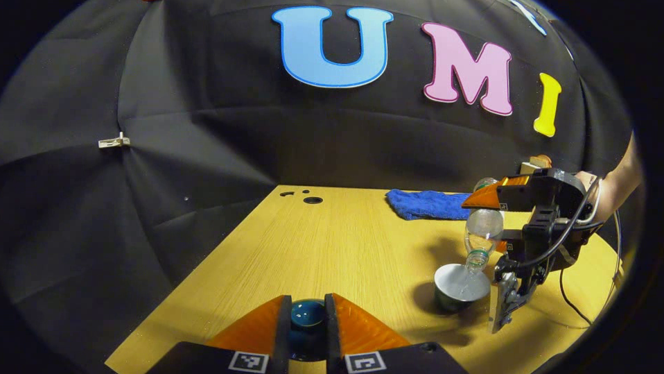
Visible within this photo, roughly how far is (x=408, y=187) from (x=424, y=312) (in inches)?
20.88

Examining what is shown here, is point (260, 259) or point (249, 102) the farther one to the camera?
point (249, 102)

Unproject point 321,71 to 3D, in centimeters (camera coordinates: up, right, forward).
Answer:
(34.8, -1.8, 51.3)

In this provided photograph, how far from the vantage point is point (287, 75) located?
1.717ft

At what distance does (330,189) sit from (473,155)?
513mm

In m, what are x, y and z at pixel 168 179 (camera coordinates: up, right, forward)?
(0.031, -0.471, 0.513)

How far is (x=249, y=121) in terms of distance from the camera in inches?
23.15

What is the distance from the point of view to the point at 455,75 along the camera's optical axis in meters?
0.512

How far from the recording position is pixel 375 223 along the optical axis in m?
0.490

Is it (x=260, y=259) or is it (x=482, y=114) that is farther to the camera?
(x=482, y=114)

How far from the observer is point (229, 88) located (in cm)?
52.7

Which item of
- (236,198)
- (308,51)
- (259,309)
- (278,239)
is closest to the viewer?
(259,309)

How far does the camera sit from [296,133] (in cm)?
61.9

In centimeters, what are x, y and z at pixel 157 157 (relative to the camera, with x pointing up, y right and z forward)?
(10.1, -48.5, 47.3)

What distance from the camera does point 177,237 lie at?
0.538 metres

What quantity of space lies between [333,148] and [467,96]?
1.577 feet

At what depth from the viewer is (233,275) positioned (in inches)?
10.99

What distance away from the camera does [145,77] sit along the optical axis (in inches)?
14.98

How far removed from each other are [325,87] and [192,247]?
685 millimetres

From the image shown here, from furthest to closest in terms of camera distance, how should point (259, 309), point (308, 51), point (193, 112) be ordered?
point (193, 112) > point (308, 51) > point (259, 309)

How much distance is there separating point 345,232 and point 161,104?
2.097ft

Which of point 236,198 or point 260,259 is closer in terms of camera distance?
point 260,259

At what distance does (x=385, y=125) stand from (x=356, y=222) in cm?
32.8
